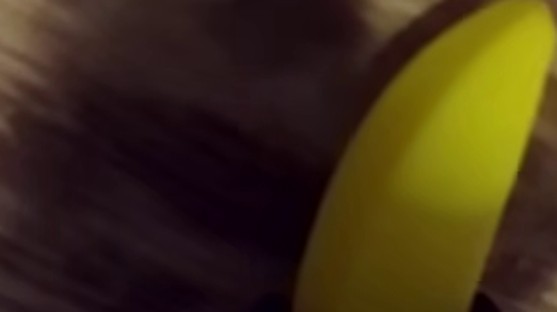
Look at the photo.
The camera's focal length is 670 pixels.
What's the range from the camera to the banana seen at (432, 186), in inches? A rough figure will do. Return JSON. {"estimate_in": 4}
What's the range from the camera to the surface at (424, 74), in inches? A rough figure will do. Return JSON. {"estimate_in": 4}
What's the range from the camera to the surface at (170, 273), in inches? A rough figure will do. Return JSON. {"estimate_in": 5}
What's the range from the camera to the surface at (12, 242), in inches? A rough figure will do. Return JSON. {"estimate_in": 5}
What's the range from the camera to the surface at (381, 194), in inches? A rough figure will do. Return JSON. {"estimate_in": 4}
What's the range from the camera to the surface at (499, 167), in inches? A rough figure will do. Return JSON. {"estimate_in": 4}
